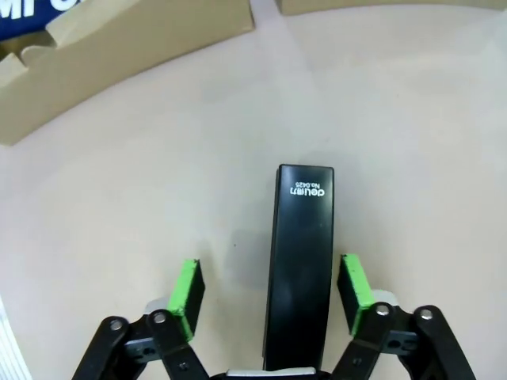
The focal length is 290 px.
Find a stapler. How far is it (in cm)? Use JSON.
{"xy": [301, 253], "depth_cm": 12.8}
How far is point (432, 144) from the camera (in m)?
0.164
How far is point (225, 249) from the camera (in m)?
0.175
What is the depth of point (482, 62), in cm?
16.1
